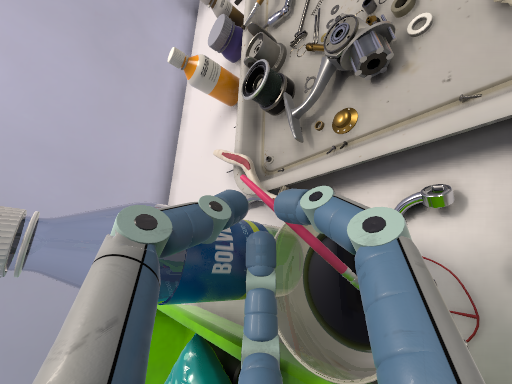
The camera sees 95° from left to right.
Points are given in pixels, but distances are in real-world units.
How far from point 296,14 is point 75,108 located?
425mm

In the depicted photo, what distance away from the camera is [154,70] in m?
0.57

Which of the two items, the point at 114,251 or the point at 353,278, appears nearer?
the point at 114,251

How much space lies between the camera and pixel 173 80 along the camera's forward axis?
0.60 m

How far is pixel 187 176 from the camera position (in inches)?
18.46

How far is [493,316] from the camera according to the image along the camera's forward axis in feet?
0.39

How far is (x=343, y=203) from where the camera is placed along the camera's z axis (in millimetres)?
94

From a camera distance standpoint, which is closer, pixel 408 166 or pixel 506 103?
pixel 506 103

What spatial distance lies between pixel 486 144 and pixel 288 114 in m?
0.15

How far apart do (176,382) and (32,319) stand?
1.040 feet

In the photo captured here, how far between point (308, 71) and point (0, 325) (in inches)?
20.92

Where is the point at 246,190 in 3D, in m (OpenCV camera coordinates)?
(-0.011, -0.002, 0.262)

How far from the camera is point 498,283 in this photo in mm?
120

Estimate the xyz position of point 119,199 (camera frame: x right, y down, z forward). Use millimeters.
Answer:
(-268, 15, 463)

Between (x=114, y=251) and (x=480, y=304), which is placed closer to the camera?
(x=114, y=251)

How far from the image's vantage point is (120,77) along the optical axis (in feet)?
1.69

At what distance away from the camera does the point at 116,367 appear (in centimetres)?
4.5

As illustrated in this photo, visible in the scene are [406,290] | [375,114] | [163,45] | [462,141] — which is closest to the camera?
[406,290]

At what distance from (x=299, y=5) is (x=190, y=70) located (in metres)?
0.17

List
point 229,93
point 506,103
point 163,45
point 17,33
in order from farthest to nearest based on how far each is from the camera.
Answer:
point 163,45 → point 17,33 → point 229,93 → point 506,103

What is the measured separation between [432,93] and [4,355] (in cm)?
57.9

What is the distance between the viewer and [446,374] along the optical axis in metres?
0.04

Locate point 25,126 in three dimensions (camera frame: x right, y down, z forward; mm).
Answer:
(-385, -109, 393)
